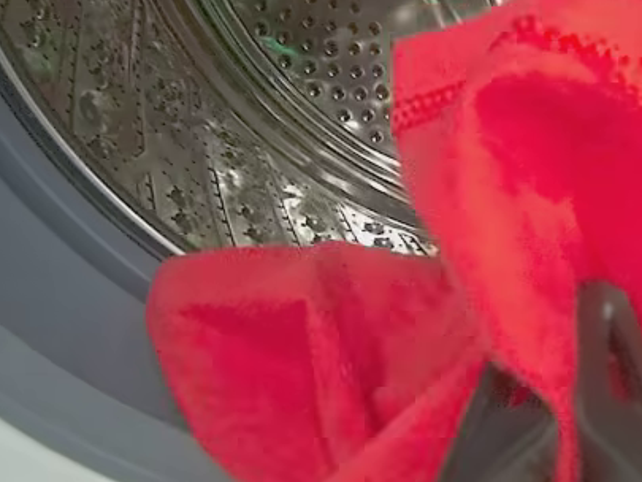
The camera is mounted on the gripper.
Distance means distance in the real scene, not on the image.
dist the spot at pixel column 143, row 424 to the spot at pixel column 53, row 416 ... 2.3 centimetres.
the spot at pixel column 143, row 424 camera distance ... 24.6 centimetres.
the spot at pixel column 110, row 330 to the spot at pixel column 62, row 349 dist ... 1.7 centimetres.
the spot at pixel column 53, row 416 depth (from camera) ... 24.4 centimetres.
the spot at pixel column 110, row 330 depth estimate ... 26.4 centimetres.
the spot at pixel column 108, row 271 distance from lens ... 27.9 centimetres.
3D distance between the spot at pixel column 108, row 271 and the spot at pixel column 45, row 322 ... 3.0 centimetres.
